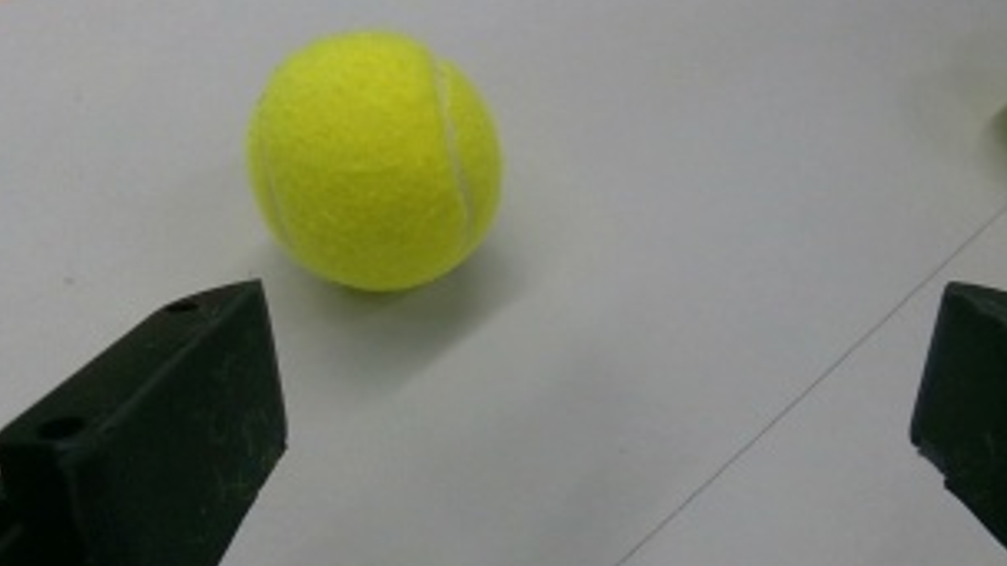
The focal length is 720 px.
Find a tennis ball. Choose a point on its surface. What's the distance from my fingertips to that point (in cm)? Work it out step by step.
Where the fingertips would meet: at (584, 346), depth ≈ 10.8 cm
Tennis ball: at (369, 137), depth ≈ 16.1 cm
Ahead = object depth - fingertip depth = 16.1 - 10.8 = 5.3 cm
Right of the fingertips ≈ -4.6 cm
Down from the fingertips ≈ -4.9 cm
Total distance = sqrt(ahead^2 + right^2 + down^2) = sqrt(5.3^2 + (-4.6)^2 + (-4.9)^2) = 8.6 cm
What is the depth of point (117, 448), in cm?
6.4
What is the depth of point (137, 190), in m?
0.224
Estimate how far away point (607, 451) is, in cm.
19.3
